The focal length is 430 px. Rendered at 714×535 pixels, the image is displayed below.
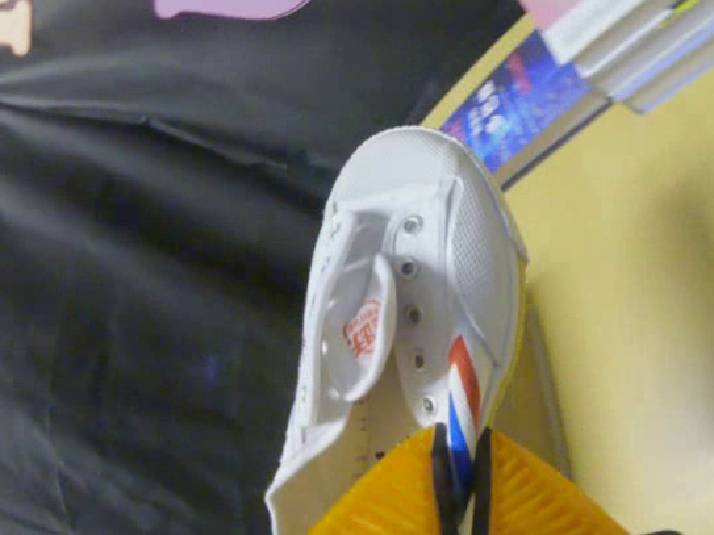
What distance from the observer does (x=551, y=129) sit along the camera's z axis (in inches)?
15.27

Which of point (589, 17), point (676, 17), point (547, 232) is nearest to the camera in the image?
point (676, 17)

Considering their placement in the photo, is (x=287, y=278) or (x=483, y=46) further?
(x=287, y=278)

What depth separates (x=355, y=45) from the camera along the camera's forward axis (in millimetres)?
713

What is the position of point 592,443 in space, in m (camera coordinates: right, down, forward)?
(0.195, 0.180, 0.305)

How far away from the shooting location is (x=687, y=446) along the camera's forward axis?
0.222 meters

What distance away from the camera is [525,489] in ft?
0.306

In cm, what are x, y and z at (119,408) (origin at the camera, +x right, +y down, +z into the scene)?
(-46.3, 28.7, 67.8)

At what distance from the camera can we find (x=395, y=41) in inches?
27.34

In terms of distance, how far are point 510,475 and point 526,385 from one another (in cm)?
26.2

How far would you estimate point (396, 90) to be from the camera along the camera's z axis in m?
0.803

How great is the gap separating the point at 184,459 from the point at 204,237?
492mm

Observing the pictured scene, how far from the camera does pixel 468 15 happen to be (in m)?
0.618

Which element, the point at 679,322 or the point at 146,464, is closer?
the point at 679,322

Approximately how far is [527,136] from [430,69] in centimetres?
43.9

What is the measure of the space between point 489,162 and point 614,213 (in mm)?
178

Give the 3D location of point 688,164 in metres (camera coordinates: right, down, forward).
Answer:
(0.257, -0.098, 0.260)

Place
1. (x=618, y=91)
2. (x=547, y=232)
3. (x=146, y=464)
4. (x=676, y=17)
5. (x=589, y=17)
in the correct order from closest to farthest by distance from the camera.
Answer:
(x=676, y=17)
(x=589, y=17)
(x=618, y=91)
(x=547, y=232)
(x=146, y=464)

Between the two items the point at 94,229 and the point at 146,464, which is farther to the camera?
the point at 94,229

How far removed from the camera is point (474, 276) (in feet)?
0.438

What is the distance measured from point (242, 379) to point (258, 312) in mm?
152

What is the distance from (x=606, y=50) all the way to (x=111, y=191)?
901mm

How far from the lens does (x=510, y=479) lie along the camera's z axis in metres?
0.100
